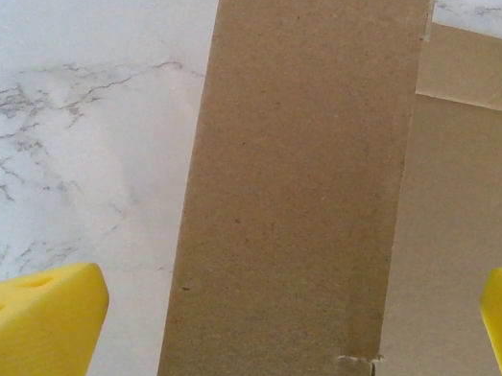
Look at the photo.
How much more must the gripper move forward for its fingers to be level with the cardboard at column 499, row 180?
Around 6.5 inches.
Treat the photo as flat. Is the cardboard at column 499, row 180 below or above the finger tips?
Above.
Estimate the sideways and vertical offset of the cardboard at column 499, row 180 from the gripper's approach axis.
Right by 5.8 inches, down by 2.7 inches.
